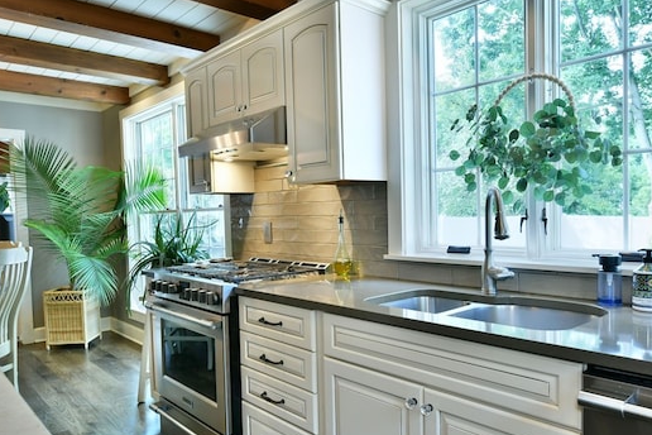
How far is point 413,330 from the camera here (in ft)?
5.13

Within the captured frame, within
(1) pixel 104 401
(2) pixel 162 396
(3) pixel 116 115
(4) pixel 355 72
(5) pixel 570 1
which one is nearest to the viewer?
(5) pixel 570 1

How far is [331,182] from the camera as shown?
2.53 m

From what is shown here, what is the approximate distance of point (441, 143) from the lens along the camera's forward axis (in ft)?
7.87

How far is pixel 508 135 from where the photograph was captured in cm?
197

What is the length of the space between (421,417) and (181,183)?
331 cm

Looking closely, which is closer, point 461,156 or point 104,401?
point 461,156

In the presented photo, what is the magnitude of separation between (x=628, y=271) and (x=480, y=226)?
2.15 feet

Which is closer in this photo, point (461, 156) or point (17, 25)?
point (461, 156)

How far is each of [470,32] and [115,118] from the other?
4.22 meters

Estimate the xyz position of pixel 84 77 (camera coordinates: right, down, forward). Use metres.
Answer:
(-2.28, -1.32, 4.88)

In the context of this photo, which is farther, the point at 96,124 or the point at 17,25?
the point at 96,124

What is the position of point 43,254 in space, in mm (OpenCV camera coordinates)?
(-2876, 384, 5201)

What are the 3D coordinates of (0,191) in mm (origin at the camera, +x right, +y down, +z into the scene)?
(-3626, -284, 5733)

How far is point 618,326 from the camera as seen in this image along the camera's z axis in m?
1.37

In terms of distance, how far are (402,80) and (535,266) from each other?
108cm

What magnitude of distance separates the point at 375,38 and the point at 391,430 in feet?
5.81

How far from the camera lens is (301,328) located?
6.55 ft

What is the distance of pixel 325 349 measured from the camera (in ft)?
6.23

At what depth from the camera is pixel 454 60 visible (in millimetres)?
2351

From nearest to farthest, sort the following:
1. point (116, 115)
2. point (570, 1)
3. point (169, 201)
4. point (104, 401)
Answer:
point (570, 1) < point (104, 401) < point (169, 201) < point (116, 115)

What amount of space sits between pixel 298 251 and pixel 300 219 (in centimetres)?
19

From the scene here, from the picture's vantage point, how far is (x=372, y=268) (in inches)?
103
